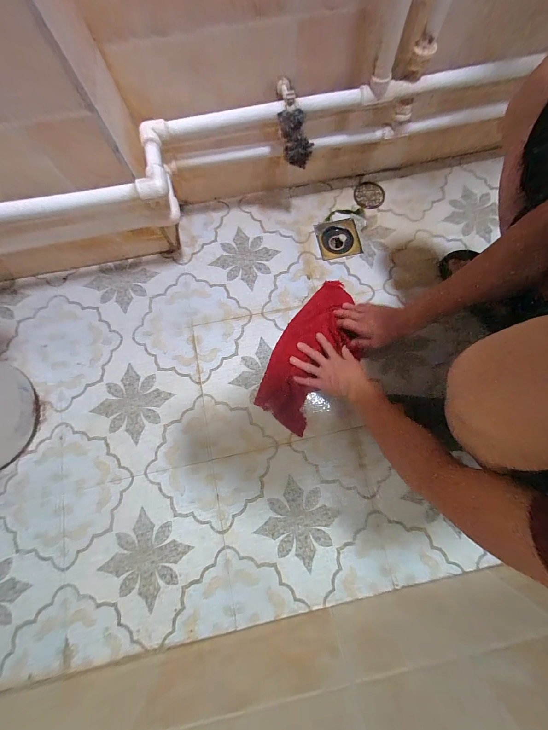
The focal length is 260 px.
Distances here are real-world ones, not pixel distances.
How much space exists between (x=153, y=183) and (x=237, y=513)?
0.60 m

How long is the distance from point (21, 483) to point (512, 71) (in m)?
1.18

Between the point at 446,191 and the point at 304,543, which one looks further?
the point at 446,191

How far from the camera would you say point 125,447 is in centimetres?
54.1

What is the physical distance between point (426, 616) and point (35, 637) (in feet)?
2.18

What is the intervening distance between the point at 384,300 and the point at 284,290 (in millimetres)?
237

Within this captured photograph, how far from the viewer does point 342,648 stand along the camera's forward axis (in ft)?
1.28

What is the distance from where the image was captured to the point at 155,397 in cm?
56.5

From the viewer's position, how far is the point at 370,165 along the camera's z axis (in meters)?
0.67

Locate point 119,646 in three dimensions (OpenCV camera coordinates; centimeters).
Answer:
(-27.1, 49.3, 46.1)

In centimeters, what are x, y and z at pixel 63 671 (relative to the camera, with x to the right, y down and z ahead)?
(-35.8, 52.1, 44.8)

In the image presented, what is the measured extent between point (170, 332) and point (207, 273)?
0.551 feet

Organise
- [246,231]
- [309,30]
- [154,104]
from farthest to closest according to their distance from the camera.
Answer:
[246,231], [154,104], [309,30]

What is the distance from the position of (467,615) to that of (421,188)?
2.906 ft

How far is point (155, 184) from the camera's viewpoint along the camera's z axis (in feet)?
1.39

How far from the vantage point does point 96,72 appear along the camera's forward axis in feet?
1.20

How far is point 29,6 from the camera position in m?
0.27

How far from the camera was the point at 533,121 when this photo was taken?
311mm

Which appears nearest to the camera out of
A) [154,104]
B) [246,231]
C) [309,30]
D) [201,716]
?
[201,716]

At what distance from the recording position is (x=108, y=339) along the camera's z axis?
0.59 metres

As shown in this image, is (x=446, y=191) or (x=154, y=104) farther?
(x=446, y=191)

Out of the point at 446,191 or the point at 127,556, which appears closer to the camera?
the point at 127,556

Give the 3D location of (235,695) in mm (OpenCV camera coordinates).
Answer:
(-53, 454, 361)
